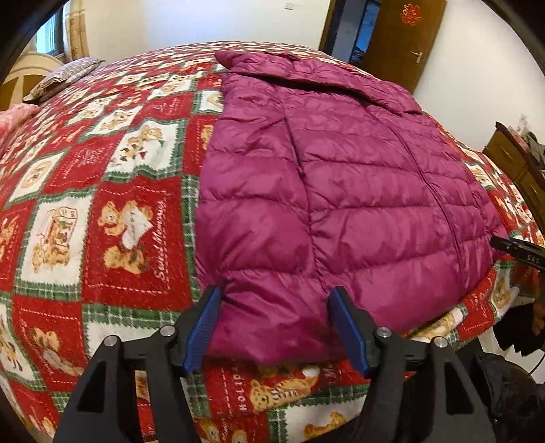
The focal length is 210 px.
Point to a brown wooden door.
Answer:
(405,37)

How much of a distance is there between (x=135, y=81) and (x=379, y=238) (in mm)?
592

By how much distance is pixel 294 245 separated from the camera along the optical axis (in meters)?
0.121

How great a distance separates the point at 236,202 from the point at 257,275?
0.044 meters

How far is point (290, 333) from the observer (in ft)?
0.319

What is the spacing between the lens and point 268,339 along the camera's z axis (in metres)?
0.095

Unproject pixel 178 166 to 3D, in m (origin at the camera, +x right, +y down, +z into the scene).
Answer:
(-0.076, -0.054, 0.148)

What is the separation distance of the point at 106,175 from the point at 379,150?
0.264 m

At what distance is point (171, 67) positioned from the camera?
37.7cm

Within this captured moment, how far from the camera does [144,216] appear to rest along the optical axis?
0.123 m

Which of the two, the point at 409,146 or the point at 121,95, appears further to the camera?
the point at 121,95

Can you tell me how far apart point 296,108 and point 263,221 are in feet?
0.512

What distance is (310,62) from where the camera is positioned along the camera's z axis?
29.5cm

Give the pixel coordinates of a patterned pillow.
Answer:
(65, 75)

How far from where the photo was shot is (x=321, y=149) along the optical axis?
6.67 inches

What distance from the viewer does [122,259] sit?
10.6 centimetres

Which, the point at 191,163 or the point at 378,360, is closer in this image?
the point at 378,360

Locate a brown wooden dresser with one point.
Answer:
(518, 167)

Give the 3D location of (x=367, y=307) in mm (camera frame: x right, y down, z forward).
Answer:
(55, 44, 111)

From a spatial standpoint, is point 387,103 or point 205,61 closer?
point 387,103
